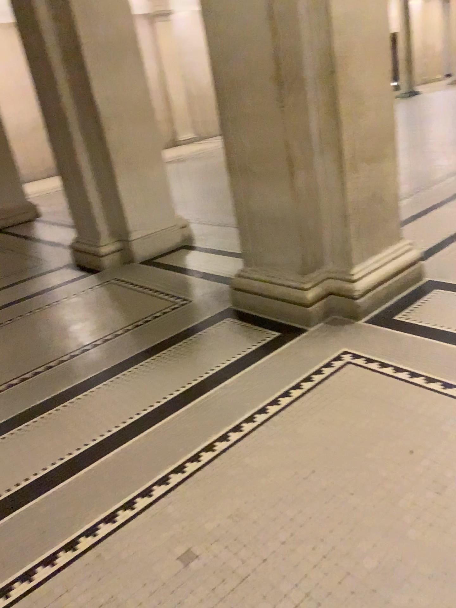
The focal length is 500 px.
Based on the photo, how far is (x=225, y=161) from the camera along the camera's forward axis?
9.86 ft

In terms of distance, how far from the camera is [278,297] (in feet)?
10.2

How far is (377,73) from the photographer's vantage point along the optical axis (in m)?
2.72

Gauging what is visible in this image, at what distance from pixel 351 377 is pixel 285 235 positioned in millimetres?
996

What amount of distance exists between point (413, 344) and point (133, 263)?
3030 mm

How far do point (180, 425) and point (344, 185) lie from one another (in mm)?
1663

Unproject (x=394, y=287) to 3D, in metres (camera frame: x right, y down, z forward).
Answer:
(1.05, -0.06, 3.17)

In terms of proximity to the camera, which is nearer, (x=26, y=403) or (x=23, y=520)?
(x=23, y=520)

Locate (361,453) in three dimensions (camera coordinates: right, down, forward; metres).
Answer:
(0.52, 0.60, 1.95)

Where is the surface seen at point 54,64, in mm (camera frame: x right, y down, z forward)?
(-1506, -2040, 4414)

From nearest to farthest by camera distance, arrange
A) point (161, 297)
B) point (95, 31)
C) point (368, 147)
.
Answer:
1. point (368, 147)
2. point (161, 297)
3. point (95, 31)

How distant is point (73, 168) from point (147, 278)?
1.29 metres

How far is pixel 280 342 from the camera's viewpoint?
2.92m

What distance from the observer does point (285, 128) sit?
2783 mm

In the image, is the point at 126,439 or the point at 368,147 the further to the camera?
the point at 368,147

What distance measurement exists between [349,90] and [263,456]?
1.96 meters

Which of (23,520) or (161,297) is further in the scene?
(161,297)

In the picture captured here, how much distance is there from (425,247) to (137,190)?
287 centimetres

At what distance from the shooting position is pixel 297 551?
5.24 ft

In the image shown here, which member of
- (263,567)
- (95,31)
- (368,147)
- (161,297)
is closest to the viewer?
(263,567)

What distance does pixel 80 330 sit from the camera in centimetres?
360

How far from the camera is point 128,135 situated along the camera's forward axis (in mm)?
4750

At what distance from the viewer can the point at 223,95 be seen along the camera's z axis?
9.31 ft
